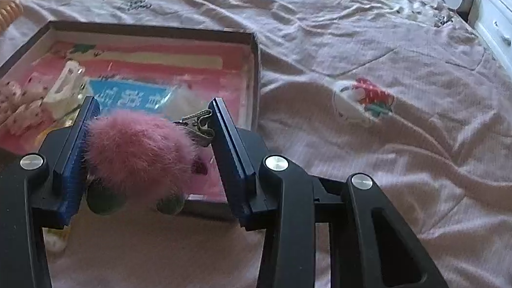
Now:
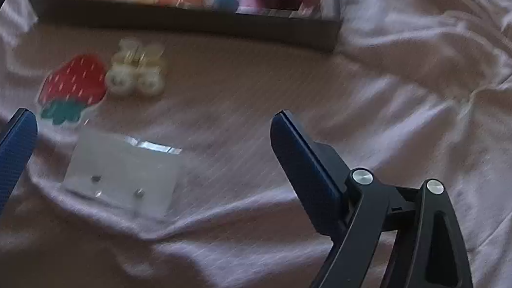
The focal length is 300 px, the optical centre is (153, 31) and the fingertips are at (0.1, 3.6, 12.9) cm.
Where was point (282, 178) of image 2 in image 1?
out of view
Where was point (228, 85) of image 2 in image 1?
[122, 253]
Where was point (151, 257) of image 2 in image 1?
out of view
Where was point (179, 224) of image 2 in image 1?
out of view
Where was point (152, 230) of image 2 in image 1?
out of view
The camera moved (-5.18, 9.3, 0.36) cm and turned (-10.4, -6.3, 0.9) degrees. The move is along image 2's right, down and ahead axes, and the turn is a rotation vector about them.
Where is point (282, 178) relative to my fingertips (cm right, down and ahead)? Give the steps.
Same point in image 1: out of view, so can't triangulate
Estimated depth ≈ 14.1 cm
Right of the camera ≈ 7.2 cm
Down from the camera ≈ 8.2 cm
From the fingertips = (right, down, depth) − fingertips = (7.2, 8.2, 14.1) − (0.1, 3.6, 12.9) = (7.1, 4.6, 1.2) cm
Between the fingers? no
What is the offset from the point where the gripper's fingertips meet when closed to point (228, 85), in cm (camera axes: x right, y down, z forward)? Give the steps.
Same point in image 1: (122, 253)
Lens distortion: too large to triangulate
Estimated depth ≈ 20.1 cm
Right of the camera ≈ 5.2 cm
Down from the camera ≈ 3.7 cm
From the fingertips = (right, down, depth) − fingertips = (5.2, 3.7, 20.1) − (0.1, 3.6, 12.9) = (5.1, 0.1, 7.2) cm
Between the fingers? no
